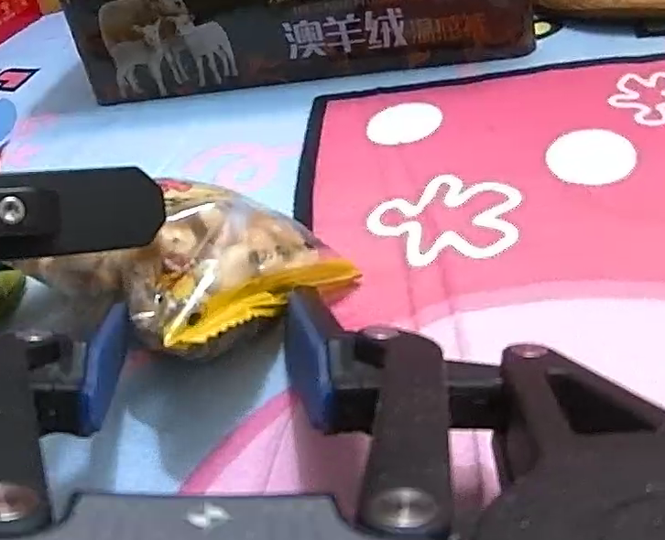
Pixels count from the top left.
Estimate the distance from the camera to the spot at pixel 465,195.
That's 0.196 meters.
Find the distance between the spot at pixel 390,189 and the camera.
The depth is 0.207 meters.
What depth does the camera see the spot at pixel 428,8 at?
Looks like 0.247 meters.
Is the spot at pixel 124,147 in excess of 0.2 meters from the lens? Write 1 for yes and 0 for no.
1
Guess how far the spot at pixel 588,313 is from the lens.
0.154 meters or so.
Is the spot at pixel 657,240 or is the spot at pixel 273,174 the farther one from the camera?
Farther: the spot at pixel 273,174
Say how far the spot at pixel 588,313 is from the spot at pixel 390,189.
Just about 0.077 meters.
